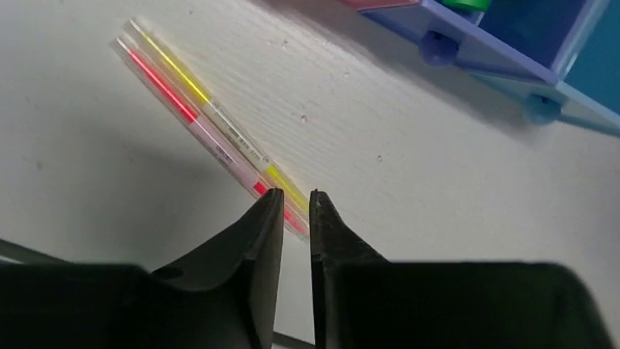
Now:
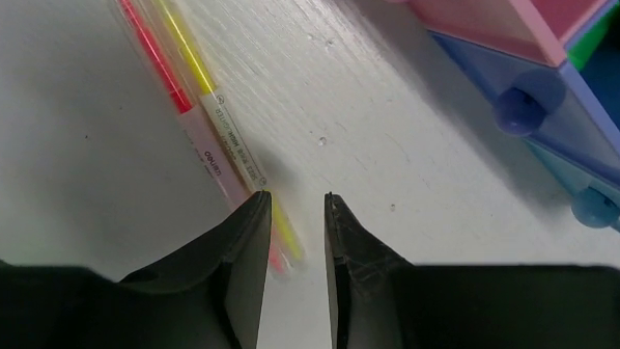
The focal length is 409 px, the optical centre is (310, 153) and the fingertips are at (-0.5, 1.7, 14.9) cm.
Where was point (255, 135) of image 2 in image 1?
[250, 126]
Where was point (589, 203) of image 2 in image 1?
[532, 106]
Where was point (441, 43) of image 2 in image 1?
[370, 17]
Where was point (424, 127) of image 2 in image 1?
[382, 86]
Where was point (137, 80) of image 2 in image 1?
[154, 107]
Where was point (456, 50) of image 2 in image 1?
[381, 18]
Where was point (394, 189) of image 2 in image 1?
[376, 143]
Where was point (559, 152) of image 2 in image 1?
[489, 71]
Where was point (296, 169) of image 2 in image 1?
[289, 145]
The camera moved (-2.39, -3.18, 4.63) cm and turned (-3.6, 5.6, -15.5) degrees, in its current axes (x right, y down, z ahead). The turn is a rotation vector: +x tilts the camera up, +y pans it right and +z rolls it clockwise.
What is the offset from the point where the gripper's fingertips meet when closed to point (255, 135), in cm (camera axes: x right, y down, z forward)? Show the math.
In image 1: (250, 126)
Lens distortion: small
With the camera's turn undone = (250, 126) rotated by (3.6, -5.6, 15.5) degrees = (222, 79)
Parallax in y = 79 − 135 = -56 px
Pixels from centre = 79 − 153 = -74 px
Depth = (focal length × move down − pixels from centre × move ahead) ÷ parallax = (409 × (-3.18) − (-74) × 4.63) ÷ (-56) = (-1300.62 − (-342.62)) ÷ (-56) = -958 ÷ (-56) = 17.1 cm
Right of the camera = (x − centre x) × depth ÷ focal length = (255 − 310) × 17.1 ÷ 409 = -2.3 cm
Down from the camera = (y − centre y) × depth ÷ focal length = (135 − 153) × 17.1 ÷ 409 = -0.8 cm
Offset = (right, down, depth) − fingertips = (-2.3, -0.8, 17.1) − (-0.5, 1.7, 14.9) = (-1.8, -2.5, 2.2) cm
Between the fingers? no
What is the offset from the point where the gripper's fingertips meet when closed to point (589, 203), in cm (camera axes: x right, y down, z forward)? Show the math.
In image 1: (532, 106)
Lens distortion: small
With the camera's turn undone = (532, 106) rotated by (3.6, -5.6, 15.5) degrees = (492, 136)
Parallax in x = 492 − 589 = -97 px
Pixels from centre = 492 − 310 = 182 px
Depth = (focal length × move right − pixels from centre × move ahead) ÷ parallax = (409 × (-2.39) − 182 × 4.63) ÷ (-97) = (-977.51 − 842.66) ÷ (-97) = -1820.17 ÷ (-97) = 18.8 cm
Right of the camera ≈ 13.0 cm
Down from the camera ≈ 2.3 cm
Offset = (right, down, depth) − fingertips = (13.0, 2.3, 18.8) − (-0.5, 1.7, 14.9) = (13.5, 0.6, 3.9) cm
Between the fingers? no
